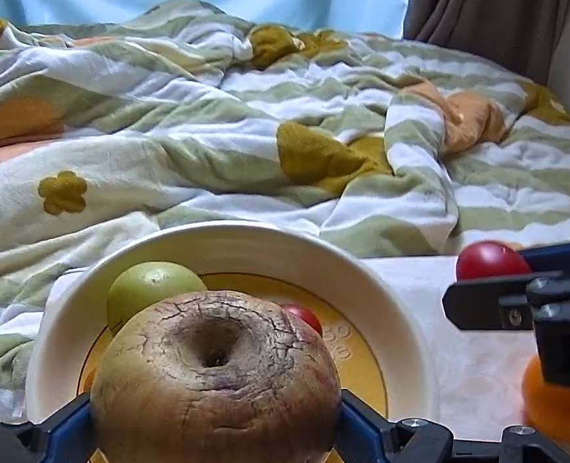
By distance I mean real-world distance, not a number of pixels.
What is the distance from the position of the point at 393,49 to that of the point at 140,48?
2.037 feet

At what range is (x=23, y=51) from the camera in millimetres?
682

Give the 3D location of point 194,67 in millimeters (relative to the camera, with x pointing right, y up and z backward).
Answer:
(-163, 316, -887)

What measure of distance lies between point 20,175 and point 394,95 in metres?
0.615

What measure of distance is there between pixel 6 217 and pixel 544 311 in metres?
0.584

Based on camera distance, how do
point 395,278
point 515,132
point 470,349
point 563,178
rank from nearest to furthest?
point 470,349 → point 395,278 → point 563,178 → point 515,132

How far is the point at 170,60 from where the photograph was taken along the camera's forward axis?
87.8 centimetres

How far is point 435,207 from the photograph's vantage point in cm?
56.9

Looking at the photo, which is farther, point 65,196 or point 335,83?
point 335,83

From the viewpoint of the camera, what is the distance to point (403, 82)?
92.2 cm

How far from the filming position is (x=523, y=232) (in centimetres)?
64.1

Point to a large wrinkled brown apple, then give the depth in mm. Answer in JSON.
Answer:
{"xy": [216, 408], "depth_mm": 101}

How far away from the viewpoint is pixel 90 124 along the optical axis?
0.721 meters

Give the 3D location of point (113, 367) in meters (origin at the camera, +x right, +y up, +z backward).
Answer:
(-0.042, -0.033, -0.112)

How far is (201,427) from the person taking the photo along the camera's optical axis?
0.099 m

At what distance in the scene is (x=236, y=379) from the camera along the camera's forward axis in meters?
0.108

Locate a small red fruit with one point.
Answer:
(305, 316)

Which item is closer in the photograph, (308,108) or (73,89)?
(73,89)

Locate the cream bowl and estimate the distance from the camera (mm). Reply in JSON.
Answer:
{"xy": [406, 336], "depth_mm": 243}

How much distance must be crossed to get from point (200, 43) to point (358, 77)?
329 mm

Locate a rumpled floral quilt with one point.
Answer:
[117, 132]
